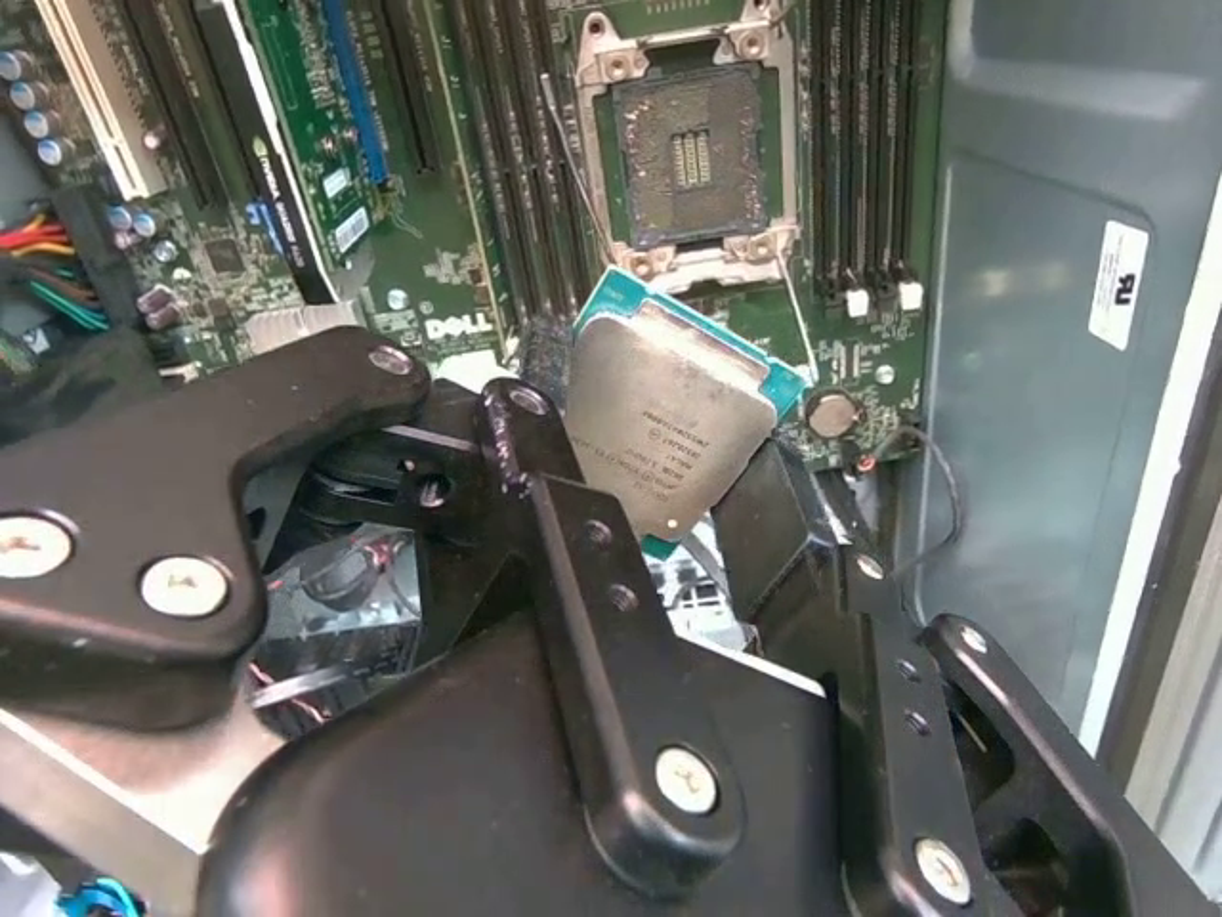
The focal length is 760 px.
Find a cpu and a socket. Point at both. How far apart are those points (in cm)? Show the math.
Cpu: at (678, 430), depth ≈ 14.5 cm
Socket: at (692, 144), depth ≈ 27.4 cm
Gap in the image plane ≈ 11.0 cm
Depth gap = 27.4 − 14.5 = 12.9 cm
Total distance = √(gap in the image plane² + depth gap²) = √(11.0² + 12.9²) = 17.0 cm
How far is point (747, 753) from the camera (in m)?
0.078
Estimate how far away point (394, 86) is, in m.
0.262
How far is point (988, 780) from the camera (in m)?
0.103
